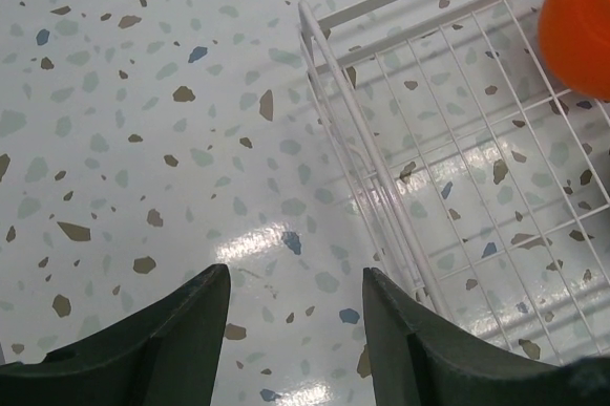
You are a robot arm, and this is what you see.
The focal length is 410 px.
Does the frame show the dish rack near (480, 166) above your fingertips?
Yes.
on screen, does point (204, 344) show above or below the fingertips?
Below.
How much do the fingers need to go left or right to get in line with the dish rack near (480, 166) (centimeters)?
Right 14.1 cm.
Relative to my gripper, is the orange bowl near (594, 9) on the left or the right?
Right.
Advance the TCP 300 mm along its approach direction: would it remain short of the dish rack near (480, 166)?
No.
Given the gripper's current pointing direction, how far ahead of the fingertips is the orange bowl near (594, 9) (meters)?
0.169 m.
